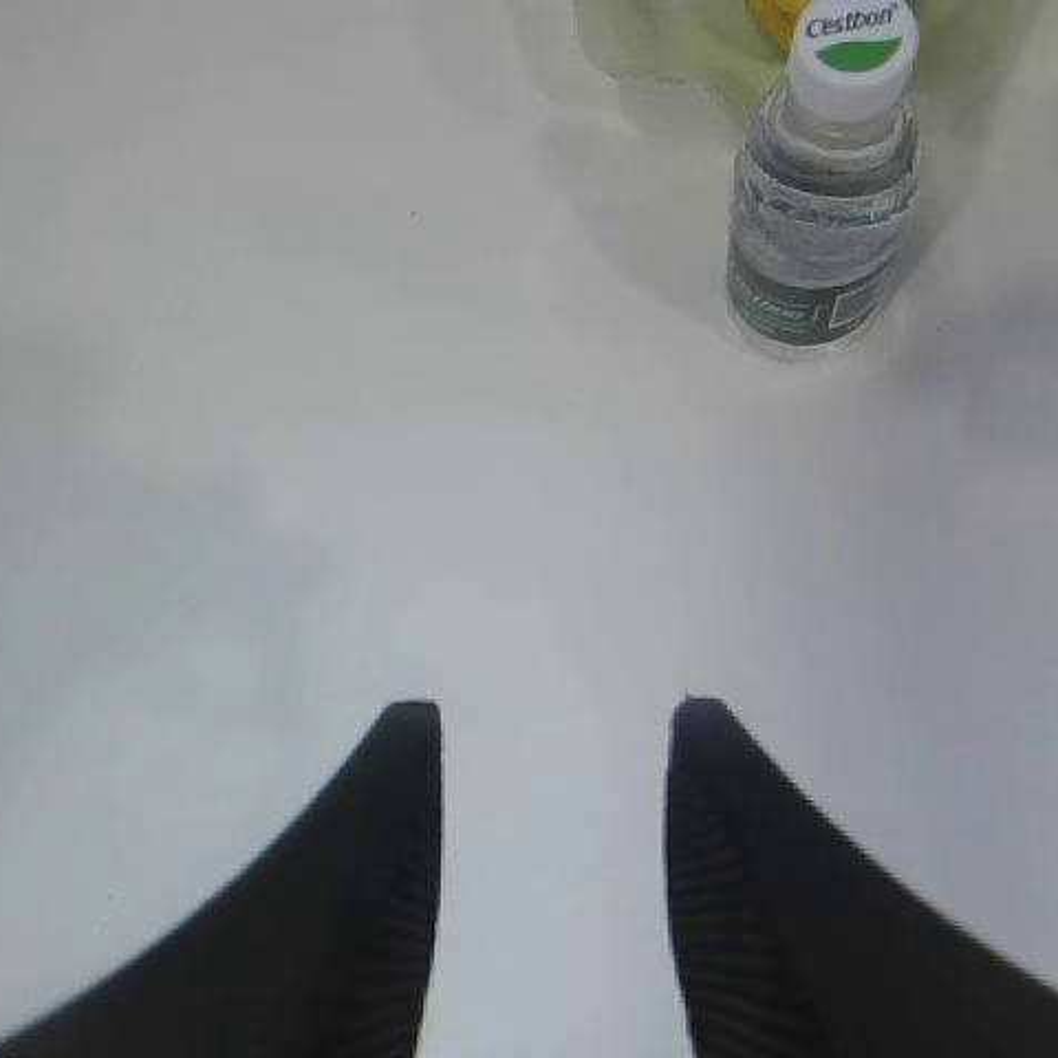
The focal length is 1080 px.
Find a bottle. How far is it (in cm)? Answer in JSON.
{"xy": [827, 159], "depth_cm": 31.2}
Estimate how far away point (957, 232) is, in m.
0.446
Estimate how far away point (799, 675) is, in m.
0.415
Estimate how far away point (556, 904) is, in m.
0.411
